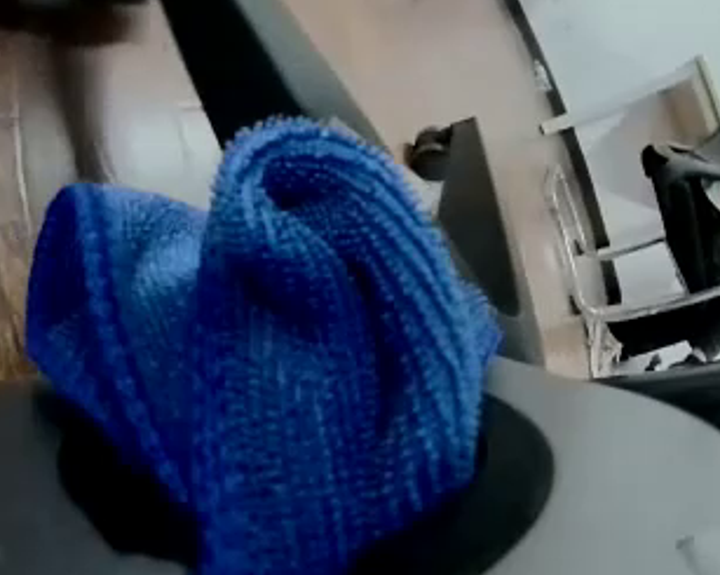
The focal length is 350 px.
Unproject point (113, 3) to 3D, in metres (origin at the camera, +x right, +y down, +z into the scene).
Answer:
(-0.170, -0.181, 0.152)

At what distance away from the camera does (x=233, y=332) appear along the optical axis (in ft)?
0.219

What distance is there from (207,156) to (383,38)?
0.379 meters

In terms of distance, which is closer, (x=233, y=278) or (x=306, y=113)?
(x=233, y=278)

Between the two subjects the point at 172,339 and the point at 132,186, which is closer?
the point at 172,339

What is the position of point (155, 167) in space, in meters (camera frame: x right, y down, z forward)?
(-0.127, -0.067, 0.189)

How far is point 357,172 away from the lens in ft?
0.216

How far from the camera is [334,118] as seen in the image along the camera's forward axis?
0.110 m

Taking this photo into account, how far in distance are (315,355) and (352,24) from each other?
46.7 cm

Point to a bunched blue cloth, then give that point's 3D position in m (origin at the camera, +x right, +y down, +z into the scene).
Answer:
(261,336), at (-0.018, 0.010, 0.068)

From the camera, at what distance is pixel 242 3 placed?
0.092 metres

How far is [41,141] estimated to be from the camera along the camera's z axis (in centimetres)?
13.5

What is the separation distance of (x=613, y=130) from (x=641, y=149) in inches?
8.65

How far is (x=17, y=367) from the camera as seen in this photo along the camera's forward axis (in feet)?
0.442

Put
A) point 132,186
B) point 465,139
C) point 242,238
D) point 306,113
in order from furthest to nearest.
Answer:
point 465,139
point 132,186
point 306,113
point 242,238

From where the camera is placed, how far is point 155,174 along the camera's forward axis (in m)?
0.189

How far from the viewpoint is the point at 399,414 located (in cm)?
7.0

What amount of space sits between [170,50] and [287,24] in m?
0.153
